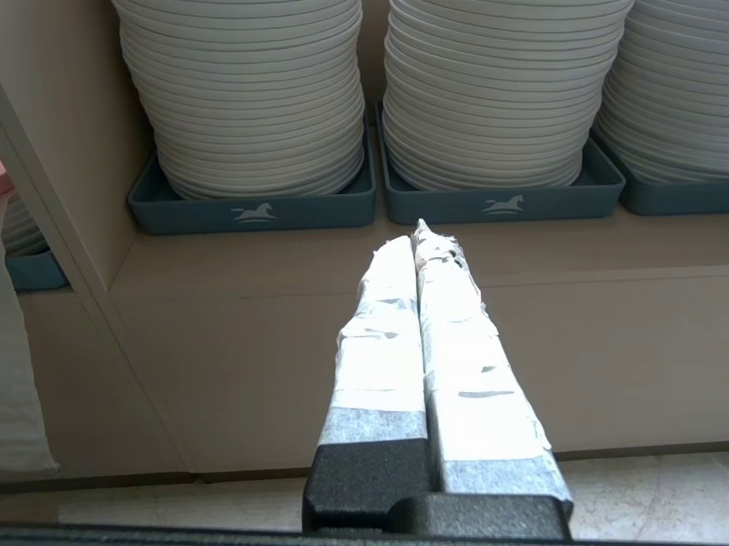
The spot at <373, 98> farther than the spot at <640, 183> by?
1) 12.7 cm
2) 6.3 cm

1

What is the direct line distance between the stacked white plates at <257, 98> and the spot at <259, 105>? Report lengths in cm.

0.6 cm

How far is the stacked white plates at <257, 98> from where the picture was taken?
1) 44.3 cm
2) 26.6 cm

1

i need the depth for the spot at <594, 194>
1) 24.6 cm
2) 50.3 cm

2

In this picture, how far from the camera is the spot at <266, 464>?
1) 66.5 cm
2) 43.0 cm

1

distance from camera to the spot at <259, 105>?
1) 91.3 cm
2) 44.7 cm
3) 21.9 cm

2

